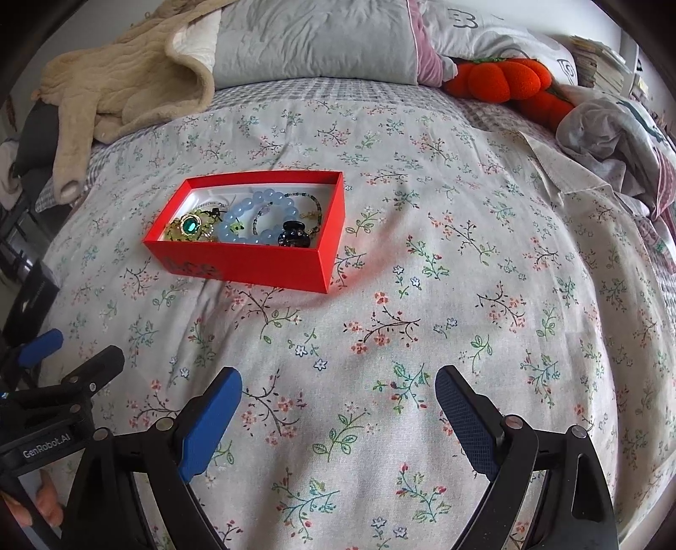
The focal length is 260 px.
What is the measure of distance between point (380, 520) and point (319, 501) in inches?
1.71

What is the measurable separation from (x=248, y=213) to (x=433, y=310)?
0.606ft

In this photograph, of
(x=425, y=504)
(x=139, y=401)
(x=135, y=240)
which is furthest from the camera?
(x=135, y=240)

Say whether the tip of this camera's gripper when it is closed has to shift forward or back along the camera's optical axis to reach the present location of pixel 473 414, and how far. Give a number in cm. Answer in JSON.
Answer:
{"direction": "back", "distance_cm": 5.5}

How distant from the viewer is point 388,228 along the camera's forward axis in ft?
0.822

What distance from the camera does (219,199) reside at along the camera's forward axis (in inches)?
9.34

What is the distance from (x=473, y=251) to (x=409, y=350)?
13.1 cm

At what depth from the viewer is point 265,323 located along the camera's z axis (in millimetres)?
197

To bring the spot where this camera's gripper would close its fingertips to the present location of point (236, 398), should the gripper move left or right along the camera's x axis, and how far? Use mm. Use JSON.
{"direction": "left", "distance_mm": 47}

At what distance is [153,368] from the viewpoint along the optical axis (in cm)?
18.6

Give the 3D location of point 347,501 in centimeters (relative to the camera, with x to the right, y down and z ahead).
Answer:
(0.5, 13.1, 13.1)

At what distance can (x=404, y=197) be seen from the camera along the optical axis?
270 mm

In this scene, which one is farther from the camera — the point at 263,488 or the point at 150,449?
the point at 263,488

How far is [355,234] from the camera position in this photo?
25.1 cm

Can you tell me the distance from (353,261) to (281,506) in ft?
0.675

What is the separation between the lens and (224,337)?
0.194 meters

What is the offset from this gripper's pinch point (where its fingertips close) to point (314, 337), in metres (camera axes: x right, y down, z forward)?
(-0.020, -0.006, 0.066)

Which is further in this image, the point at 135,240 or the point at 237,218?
the point at 135,240

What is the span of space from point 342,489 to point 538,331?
21.2cm

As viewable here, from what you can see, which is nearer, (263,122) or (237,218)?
(237,218)

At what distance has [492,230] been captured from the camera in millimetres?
252

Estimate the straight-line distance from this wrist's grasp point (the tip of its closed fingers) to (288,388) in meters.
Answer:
0.067

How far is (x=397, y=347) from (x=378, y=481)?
0.099 metres

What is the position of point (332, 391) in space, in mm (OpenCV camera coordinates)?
(-5, 65, 175)

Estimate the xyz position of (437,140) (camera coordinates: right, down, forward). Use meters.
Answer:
(0.159, -0.255, 0.344)

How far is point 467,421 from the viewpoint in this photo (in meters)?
0.078

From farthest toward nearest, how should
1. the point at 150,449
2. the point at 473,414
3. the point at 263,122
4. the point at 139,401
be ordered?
the point at 263,122 → the point at 139,401 → the point at 473,414 → the point at 150,449
